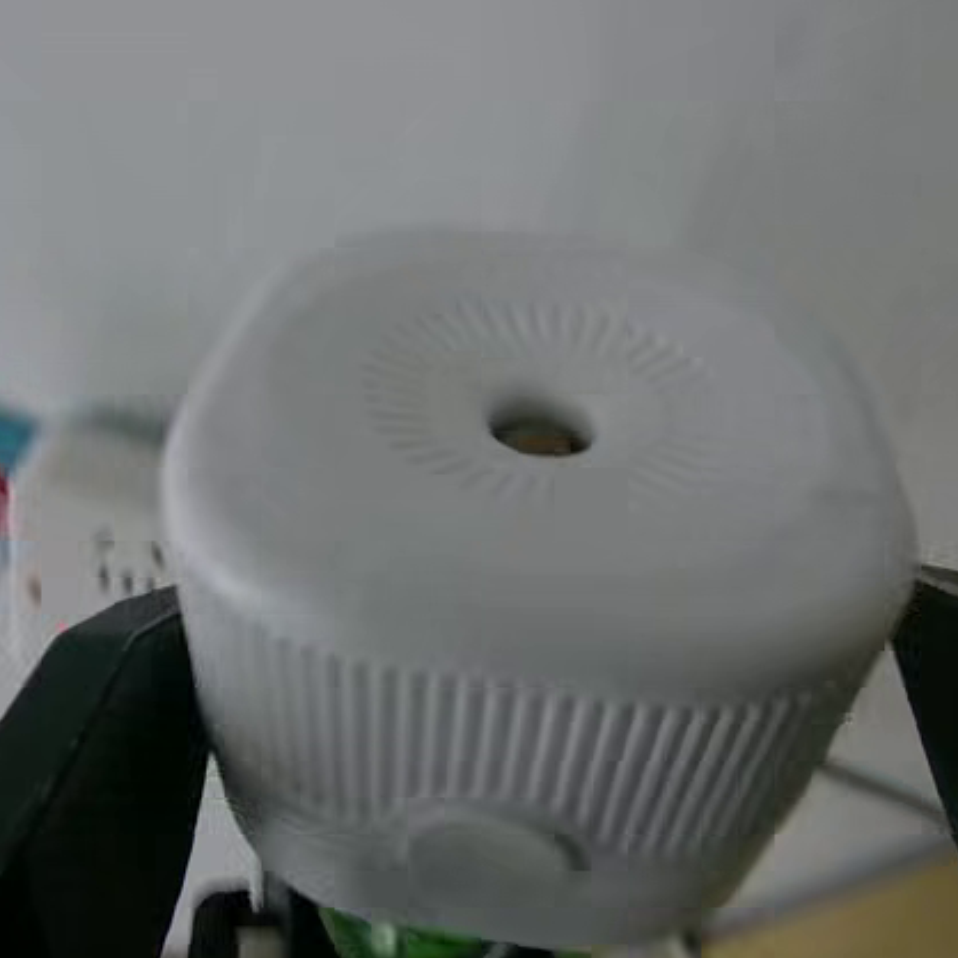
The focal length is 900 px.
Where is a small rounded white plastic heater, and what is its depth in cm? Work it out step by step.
Location: (539, 528)
Opposite edges: (168, 529), (880, 648)
Size in pixels = √((880 − 168)² + (648 − 529)²) = 722 px
Real size ≈ 5.5 cm
Distance = focal length × real size ÷ size in pixels = 900 × 5.5 ÷ 722 = 6.9 cm
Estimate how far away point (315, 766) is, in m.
0.071
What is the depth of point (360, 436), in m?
0.072
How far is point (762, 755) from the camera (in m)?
0.068
